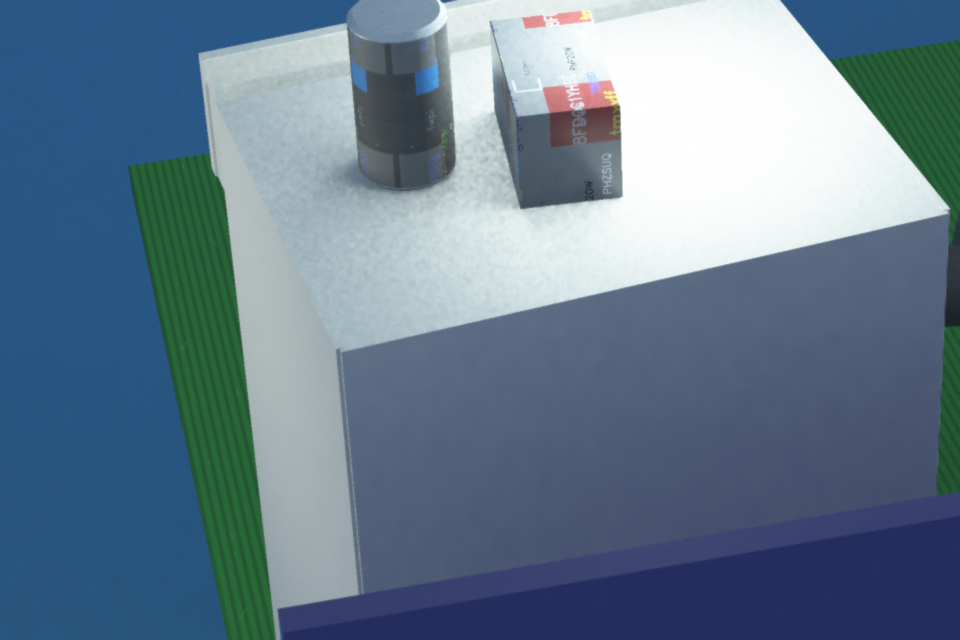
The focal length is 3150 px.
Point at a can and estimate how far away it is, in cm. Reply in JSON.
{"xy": [402, 92], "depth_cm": 205.4}
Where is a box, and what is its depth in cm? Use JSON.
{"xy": [556, 109], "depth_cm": 204.2}
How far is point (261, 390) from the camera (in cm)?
229.0
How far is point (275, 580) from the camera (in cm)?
243.3
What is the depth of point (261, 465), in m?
2.371
